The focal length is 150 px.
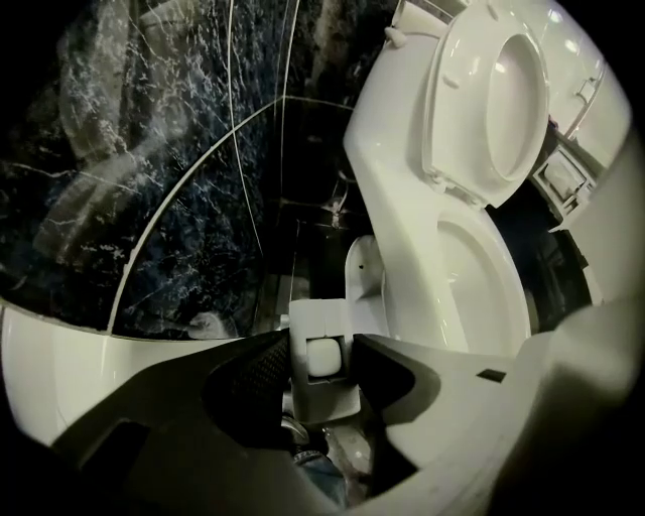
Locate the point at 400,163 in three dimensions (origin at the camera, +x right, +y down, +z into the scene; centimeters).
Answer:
(15.7, -17.6, 24.5)

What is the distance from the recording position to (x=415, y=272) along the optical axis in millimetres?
146

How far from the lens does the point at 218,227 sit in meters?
0.172

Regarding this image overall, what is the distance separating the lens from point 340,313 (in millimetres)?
96

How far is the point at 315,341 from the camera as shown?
88 mm

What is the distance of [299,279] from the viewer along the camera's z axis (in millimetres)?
534

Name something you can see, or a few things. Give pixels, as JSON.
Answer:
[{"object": "white plastic toilet brush handle", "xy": [320, 398]}]

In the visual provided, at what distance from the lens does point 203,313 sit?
5.88 inches

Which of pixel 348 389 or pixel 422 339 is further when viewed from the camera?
pixel 422 339

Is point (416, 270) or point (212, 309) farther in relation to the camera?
point (212, 309)

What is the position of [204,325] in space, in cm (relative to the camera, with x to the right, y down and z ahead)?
(-14.1, 8.6, 15.0)

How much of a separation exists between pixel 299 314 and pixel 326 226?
593 millimetres

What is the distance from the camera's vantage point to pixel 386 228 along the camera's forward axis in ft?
0.618

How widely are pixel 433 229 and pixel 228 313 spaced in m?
0.347

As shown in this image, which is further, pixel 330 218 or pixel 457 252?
pixel 330 218

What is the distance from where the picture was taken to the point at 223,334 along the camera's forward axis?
0.202 m

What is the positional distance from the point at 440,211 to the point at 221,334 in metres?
0.418

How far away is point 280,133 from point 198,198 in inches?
16.50
